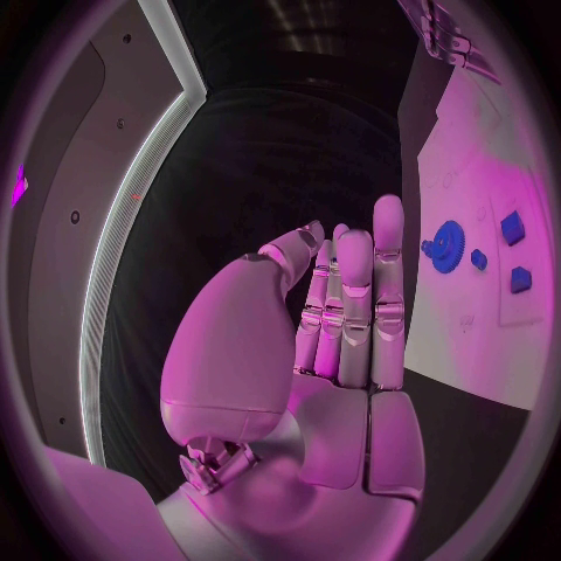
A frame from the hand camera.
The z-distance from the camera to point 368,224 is 56.5 cm.
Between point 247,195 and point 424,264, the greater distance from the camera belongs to point 247,195.
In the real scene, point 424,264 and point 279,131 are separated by 84.8 cm, point to point.
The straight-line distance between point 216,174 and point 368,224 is 79.4 cm.
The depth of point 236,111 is 82.6 cm.
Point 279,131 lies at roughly 71.8 cm from the camera.
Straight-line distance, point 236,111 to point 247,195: 64.0 cm.
